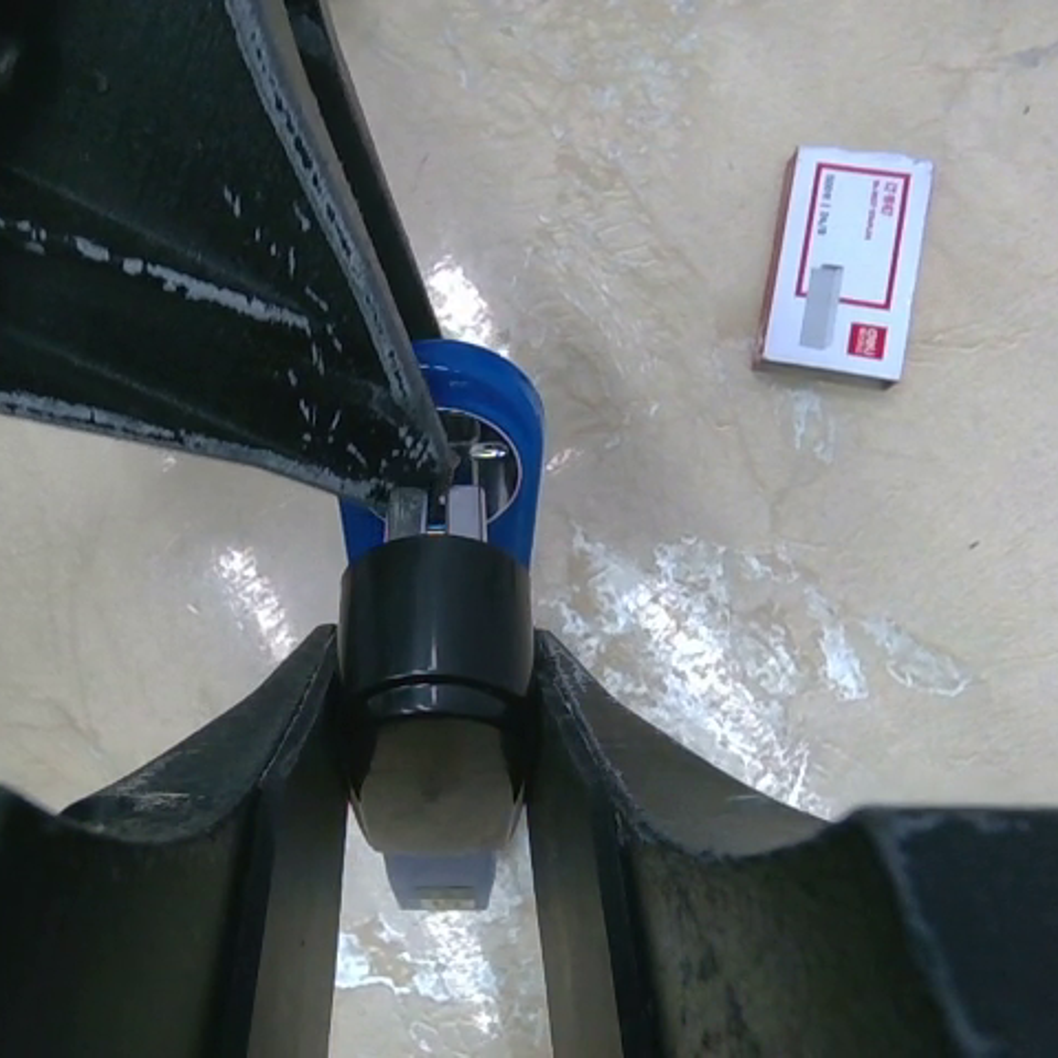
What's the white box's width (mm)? Around 40 millimetres, I'd say.
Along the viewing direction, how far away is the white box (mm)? It's 252 millimetres away.
